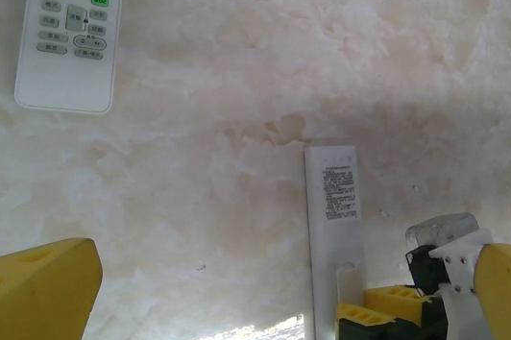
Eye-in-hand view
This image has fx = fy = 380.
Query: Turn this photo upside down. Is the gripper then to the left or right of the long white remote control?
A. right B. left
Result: B.
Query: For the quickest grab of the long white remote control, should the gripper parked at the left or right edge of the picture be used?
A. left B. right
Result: A.
